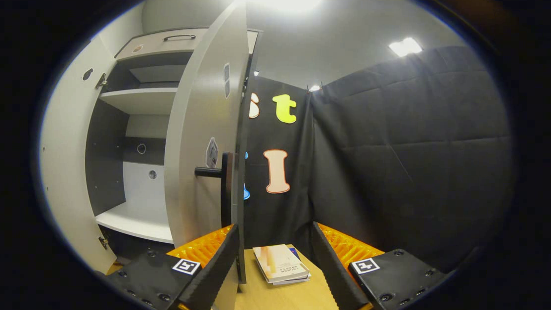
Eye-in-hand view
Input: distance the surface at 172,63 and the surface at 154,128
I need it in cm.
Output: They're about 33.1 cm apart.
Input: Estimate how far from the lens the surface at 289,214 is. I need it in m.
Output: Maybe 0.943 m.
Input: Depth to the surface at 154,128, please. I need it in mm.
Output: The surface at 154,128 sits about 534 mm away.
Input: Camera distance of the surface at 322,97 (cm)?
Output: I'd estimate 104.9 cm.
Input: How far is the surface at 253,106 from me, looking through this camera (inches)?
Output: That's 37.4 in.
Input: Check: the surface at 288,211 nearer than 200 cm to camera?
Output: Yes.
